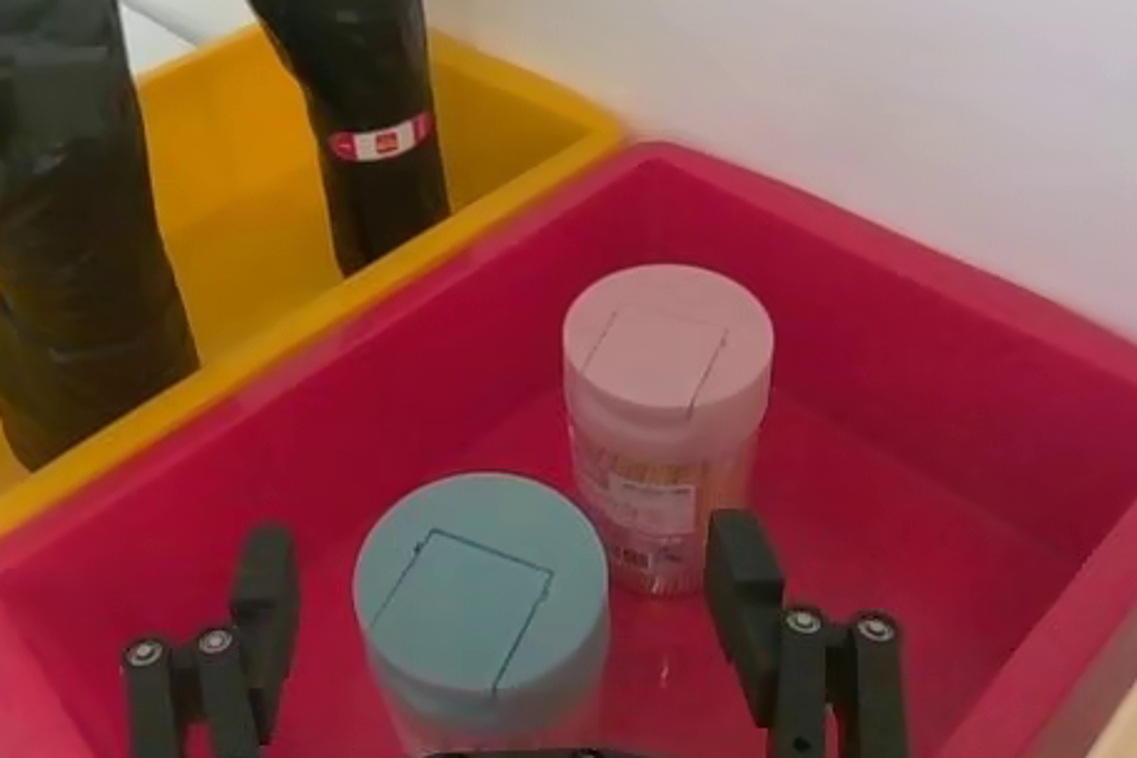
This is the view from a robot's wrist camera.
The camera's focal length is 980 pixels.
Is the pink-lidded jar at pixel 666,342 small enough across to fit a 0.02 m opening? Return JSON.
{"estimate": false}
Length of the pink-lidded jar at pixel 666,342? Report lengths in meters. Return JSON.
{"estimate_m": 0.090}
Find the depth of the pink-lidded jar at pixel 666,342. Report lengths in meters. Return JSON.
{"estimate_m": 0.232}
